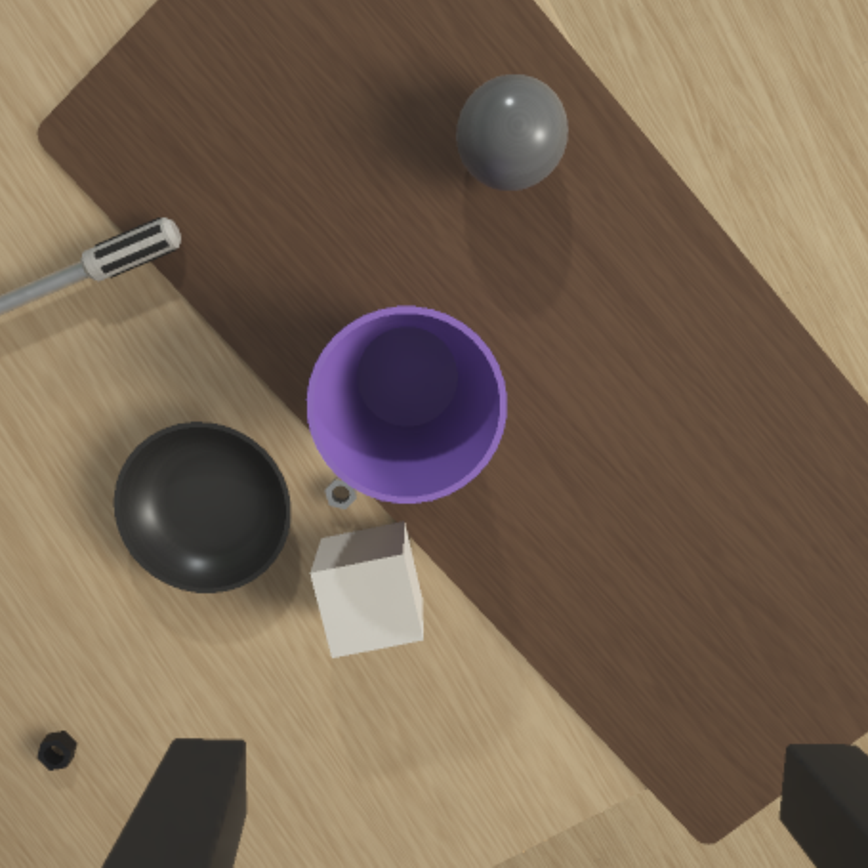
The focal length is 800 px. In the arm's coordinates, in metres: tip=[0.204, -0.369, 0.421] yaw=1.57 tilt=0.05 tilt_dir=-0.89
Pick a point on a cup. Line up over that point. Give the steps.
Cup: pixel (407, 405)
Going straight down, the gripper lands at: (435, 386)
Error right in the image ≈ -0.015 m
Error up in the image ≈ -0.011 m
Image right, in the arm's axes = (cos(yaw), sin(yaw)) = (cos(1.57), sin(1.57)) = (0.001, 1.000)
Image up, in the arm's axes = (-sin(yaw), cos(yaw)) = (-1.000, 0.001)
Move = error right * image right + error up * image up = -0.015 * (0.001, 1.000) + (-0.011) * (-1.000, 0.001) = (0.011, -0.015) m
New position = tip + move = (0.204, -0.369) + (0.011, -0.015) = (0.215, -0.384) m
Length of the move = sqrt(0.011^2 + (-0.015)^2) = 0.019 m
Lined up to begin with (within 0.02 m)? 0.019 < 0.02, so yes
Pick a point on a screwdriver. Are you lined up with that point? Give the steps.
Screwdriver: pixel (90, 266)
Going straight down, the gripper lands at: (435, 386)
Error right in the image ≈ -0.184 m
Error up in the image ≈ 0.063 m
Image right, in the arm's axes = (cos(yaw), sin(yaw)) = (cos(1.57), sin(1.57)) = (0.001, 1.000)
Image up, in the arm's axes = (-sin(yaw), cos(yaw)) = (-1.000, 0.001)
Move = error right * image right + error up * image up = -0.184 * (0.001, 1.000) + 0.063 * (-1.000, 0.001) = (-0.063, -0.184) m
New position = tip + move = (0.204, -0.369) + (-0.063, -0.184) = (0.141, -0.553) m
Length of the move = sqrt((-0.063)^2 + (-0.184)^2) = 0.194 m
Lined up (within 0.02 m)? 0.194 >= 0.02, so no
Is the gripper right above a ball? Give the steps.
Ball: pixel (512, 132)
Going straight down, the gripper lands at: (435, 386)
Error right in the image ≈ 0.031 m
Error up in the image ≈ 0.128 m
Image right, in the arm's axes = (cos(yaw), sin(yaw)) = (cos(1.57), sin(1.57)) = (0.001, 1.000)
Image up, in the arm's axes = (-sin(yaw), cos(yaw)) = (-1.000, 0.001)
Move = error right * image right + error up * image up = 0.031 * (0.001, 1.000) + 0.128 * (-1.000, 0.001) = (-0.128, 0.031) m
New position = tip + move = (0.204, -0.369) + (-0.128, 0.031) = (0.076, -0.338) m
Length of the move = sqrt((-0.128)^2 + 0.031^2) = 0.132 m
Lined up (within 0.02 m)? 0.132 >= 0.02, so no
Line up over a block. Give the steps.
Block: pixel (369, 590)
Going straight down, the gripper lands at: (435, 386)
Error right in the image ≈ -0.033 m
Error up in the image ≈ -0.100 m
Image right, in the arm's axes = (cos(yaw), sin(yaw)) = (cos(1.57), sin(1.57)) = (0.001, 1.000)
Image up, in the arm's axes = (-sin(yaw), cos(yaw)) = (-1.000, 0.001)
Move = error right * image right + error up * image up = -0.033 * (0.001, 1.000) + (-0.100) * (-1.000, 0.001) = (0.100, -0.033) m
New position = tip + move = (0.204, -0.369) + (0.100, -0.033) = (0.304, -0.402) m
Length of the move = sqrt(0.100^2 + (-0.033)^2) = 0.105 m
Lined up to begin with (within 0.02 m)? 0.105 >= 0.02, so no
